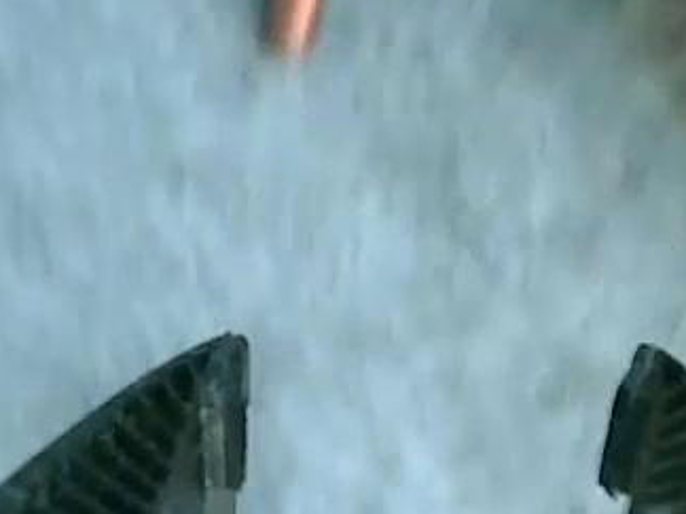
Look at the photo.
Input: How far into the scene is the spot at [244, 17], counting from the camera? Measure in cm. Format: JSON
Output: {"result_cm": 15.5}
Input: Camera-to-spot at [123, 339] range? Measure in cm. Format: JSON
Output: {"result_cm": 17.6}
Input: So how far is the spot at [678, 263] from the spot at [117, 326]? Measure in cm. Format: JSON
Output: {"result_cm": 10.2}
Input: what depth is the spot at [678, 263] at
Measure in cm. Format: JSON
Output: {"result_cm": 17.3}
Input: Checking: how far is the spot at [504, 138] from the spot at [244, 17]? Measure in cm. Format: JSON
Output: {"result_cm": 4.9}
Input: From the spot at [49, 94], how far is the spot at [477, 147]? Measure in cm. Format: JSON
Output: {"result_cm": 7.3}
Input: How far does the camera sit from the spot at [504, 138]? Measure in cm. Format: JSON
Output: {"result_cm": 16.4}
